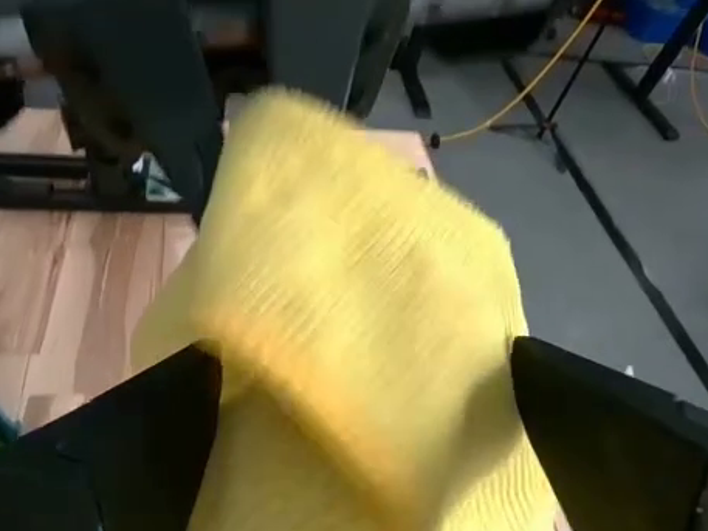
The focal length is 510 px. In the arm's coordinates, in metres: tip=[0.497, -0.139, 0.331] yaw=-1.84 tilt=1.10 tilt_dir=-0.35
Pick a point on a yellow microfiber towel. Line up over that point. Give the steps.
Yellow microfiber towel: at (341, 288)
Spot straight below the gripper: (373, 360)
Offset right in the image ~ -0.011 m
Offset up in the image ~ 0.004 m
Image right, in the arm's axes = (cos(yaw), sin(yaw)) = (cos(-1.84), sin(-1.84)) = (-0.266, -0.964)
Image up, in the arm's axes = (-sin(yaw), cos(yaw)) = (0.964, -0.266)
Move = offset right * image right + offset up * image up = -0.011 * (-0.266, -0.964) + 0.004 * (0.964, -0.266) = (0.007, 0.010) m
New position = tip + move = (0.497, -0.139) + (0.007, 0.010) = (0.504, -0.129) m
Length of the move = sqrt(0.007**2 + 0.010**2) = 0.012 m
Lined up already (within 0.02 m)? 0.012 < 0.02, so yes
